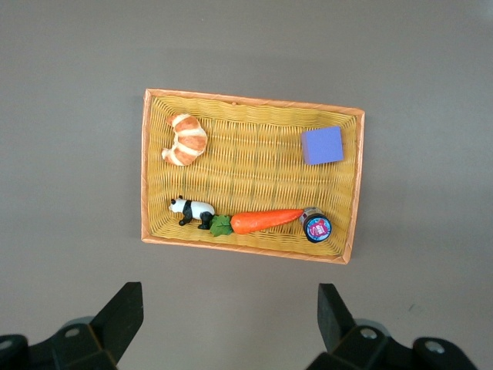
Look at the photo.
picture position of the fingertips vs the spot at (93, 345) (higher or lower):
higher
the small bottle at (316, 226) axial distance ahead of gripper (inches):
14
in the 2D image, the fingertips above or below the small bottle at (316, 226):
below
